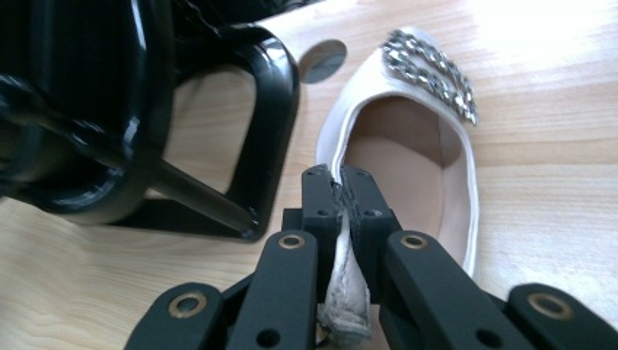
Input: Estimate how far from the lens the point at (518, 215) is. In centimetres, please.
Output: 15.5 cm, roughly.
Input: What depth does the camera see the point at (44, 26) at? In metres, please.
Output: Looks like 0.132 m.
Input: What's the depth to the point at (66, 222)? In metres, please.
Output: 0.365 m from the camera.
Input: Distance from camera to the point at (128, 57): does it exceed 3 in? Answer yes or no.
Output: Yes
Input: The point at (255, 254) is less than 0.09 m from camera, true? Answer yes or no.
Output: No
